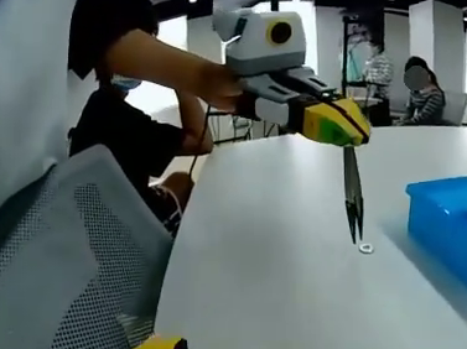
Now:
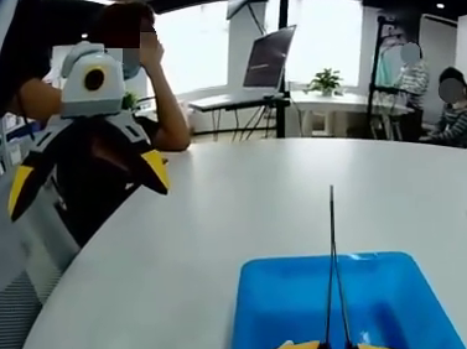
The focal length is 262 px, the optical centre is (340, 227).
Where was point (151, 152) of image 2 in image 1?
moved
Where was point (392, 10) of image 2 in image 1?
[352, 9]
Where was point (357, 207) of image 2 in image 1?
[408, 169]
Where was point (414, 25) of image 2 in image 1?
[378, 21]
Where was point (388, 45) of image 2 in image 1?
[354, 42]
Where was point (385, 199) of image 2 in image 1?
[422, 163]
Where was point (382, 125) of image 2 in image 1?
hidden
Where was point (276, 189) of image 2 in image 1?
[339, 165]
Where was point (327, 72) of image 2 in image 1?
hidden
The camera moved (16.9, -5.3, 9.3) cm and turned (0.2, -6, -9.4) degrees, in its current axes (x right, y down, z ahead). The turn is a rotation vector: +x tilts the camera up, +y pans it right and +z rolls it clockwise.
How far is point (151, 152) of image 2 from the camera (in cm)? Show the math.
Match in image 1: it moved, so can't triangulate
Estimated depth ≈ 19.3 cm
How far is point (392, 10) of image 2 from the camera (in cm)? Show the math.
Match in image 1: (352, 9)
Lens distortion: too large to triangulate
Estimated depth ≈ 139.3 cm
